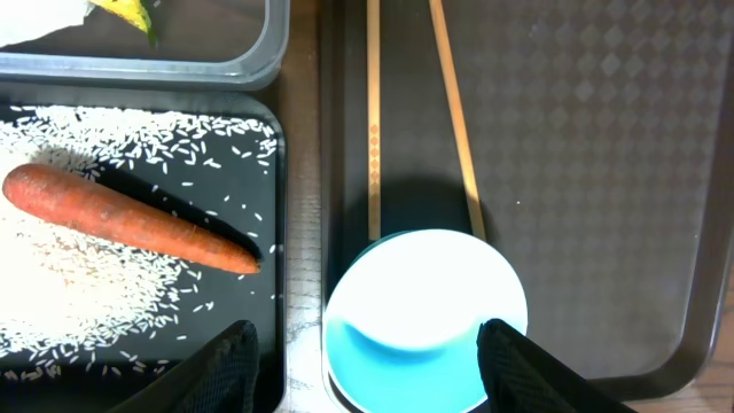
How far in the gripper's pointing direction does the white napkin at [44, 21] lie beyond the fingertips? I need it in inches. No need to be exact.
6

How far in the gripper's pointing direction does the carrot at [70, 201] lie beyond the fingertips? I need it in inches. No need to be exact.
4

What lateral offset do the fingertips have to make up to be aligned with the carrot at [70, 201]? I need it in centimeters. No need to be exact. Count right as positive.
-15

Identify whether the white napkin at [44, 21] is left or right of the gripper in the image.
left

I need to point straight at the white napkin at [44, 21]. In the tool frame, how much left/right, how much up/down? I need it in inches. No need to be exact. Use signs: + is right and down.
(-7, -3)

